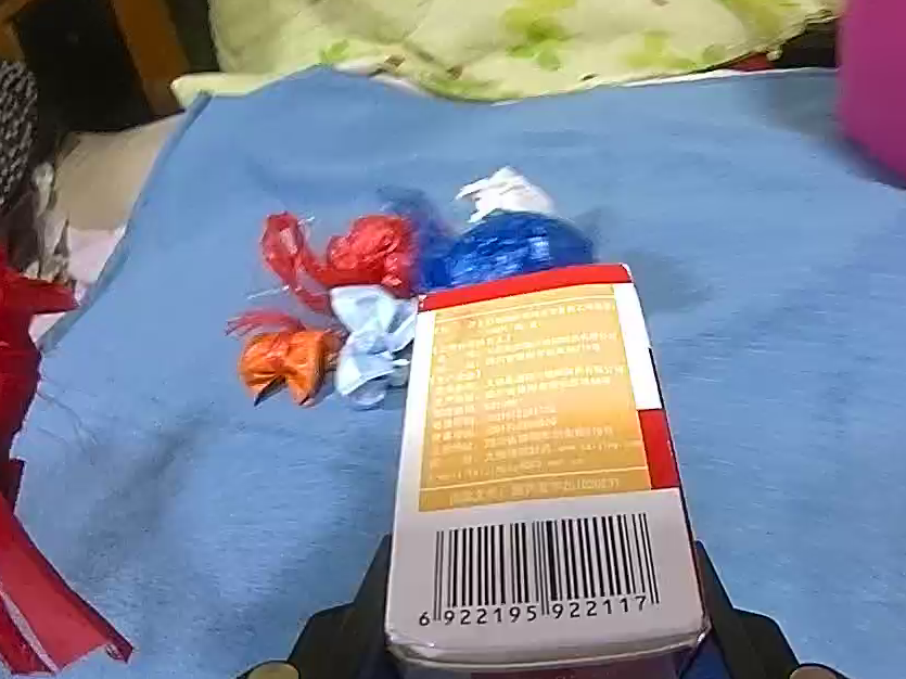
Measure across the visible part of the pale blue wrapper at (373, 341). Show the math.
True span: about 6.4 cm
Edges: (373, 286), (373, 405)
Span in pixels = 405 - 286 = 119 px
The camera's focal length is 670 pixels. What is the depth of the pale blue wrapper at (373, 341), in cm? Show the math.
Depth = focal length * true span / span in pixels = 670 * 6.4 / 119 = 36.0 cm
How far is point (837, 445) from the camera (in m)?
0.252
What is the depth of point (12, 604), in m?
0.137
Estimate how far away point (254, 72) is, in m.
0.969
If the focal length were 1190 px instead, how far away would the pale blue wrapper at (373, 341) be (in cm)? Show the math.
Depth = focal length * true span / span in pixels = 1190 * 6.4 / 119 = 64.0 cm
